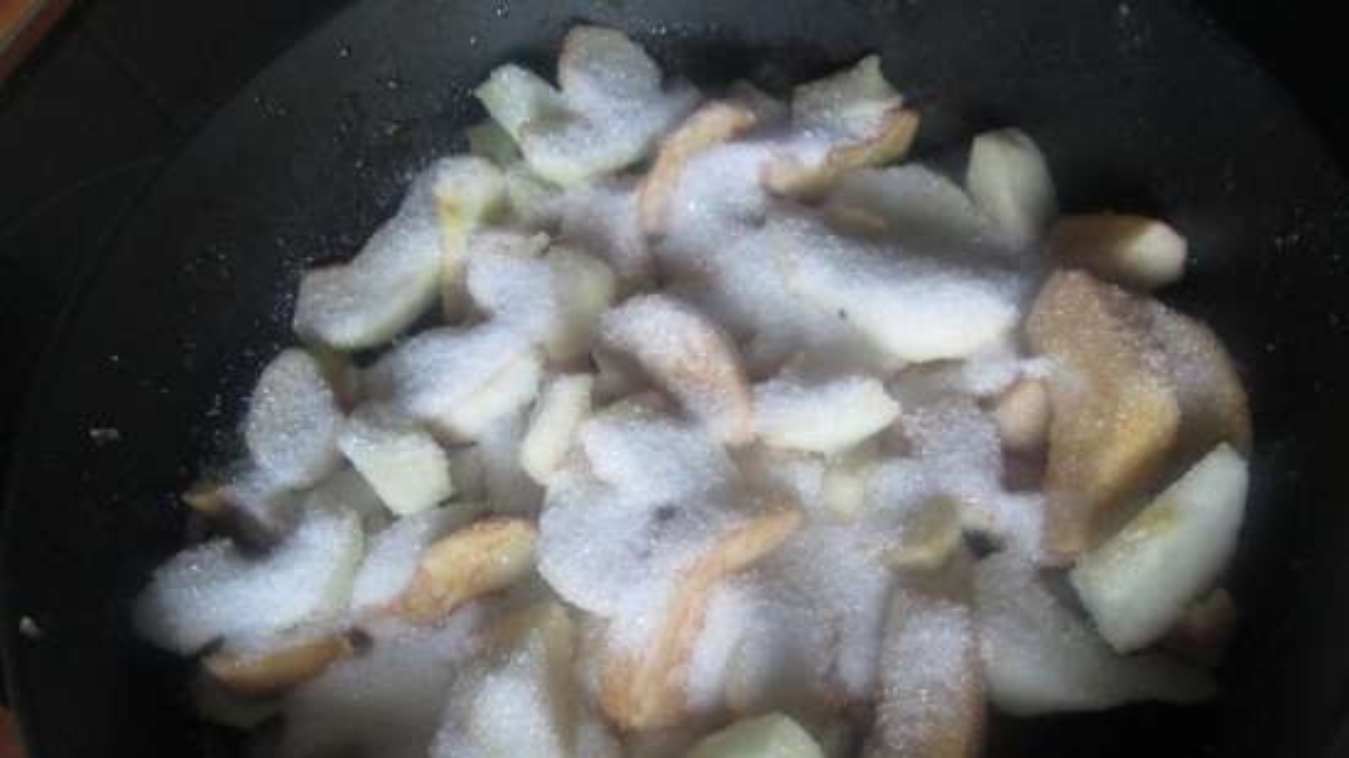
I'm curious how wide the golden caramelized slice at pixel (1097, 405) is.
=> 2.5 cm
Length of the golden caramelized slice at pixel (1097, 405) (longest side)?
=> 5.2 cm
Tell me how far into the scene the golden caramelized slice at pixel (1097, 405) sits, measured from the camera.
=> 42.4 cm
